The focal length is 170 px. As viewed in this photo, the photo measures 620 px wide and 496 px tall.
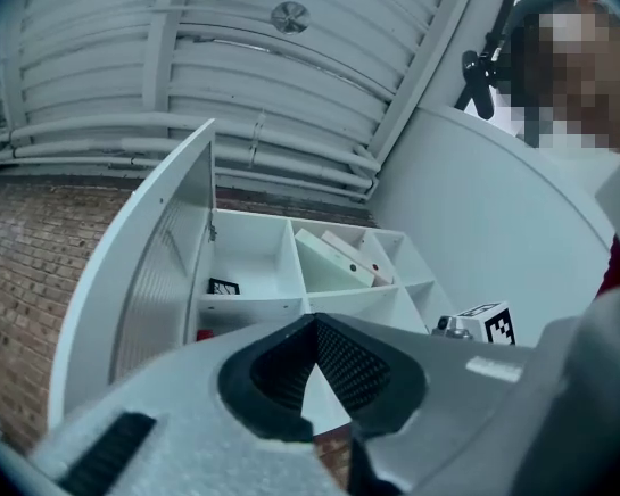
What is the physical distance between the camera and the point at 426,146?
3.458 ft

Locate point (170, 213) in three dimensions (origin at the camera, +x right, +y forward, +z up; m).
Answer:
(-0.194, 0.195, 0.045)

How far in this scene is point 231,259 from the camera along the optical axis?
0.701 m

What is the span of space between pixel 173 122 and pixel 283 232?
919 mm

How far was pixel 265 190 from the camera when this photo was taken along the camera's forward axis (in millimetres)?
1239

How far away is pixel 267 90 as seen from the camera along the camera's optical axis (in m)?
0.936

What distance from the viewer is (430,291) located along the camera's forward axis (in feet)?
2.489

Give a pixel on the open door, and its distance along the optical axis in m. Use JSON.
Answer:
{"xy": [150, 274], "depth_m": 0.155}

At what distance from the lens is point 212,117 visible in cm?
98.1

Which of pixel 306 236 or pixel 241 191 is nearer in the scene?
pixel 306 236

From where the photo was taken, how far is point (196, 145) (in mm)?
248

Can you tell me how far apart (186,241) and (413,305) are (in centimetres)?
72.9

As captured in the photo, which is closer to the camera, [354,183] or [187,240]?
[187,240]

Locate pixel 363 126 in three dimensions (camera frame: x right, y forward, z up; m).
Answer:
(0.496, 1.307, 1.096)

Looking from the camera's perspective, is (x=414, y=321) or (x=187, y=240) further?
(x=414, y=321)

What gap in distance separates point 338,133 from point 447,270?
1.394m

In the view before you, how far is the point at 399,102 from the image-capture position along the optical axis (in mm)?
1057

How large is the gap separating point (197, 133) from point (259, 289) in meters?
0.572
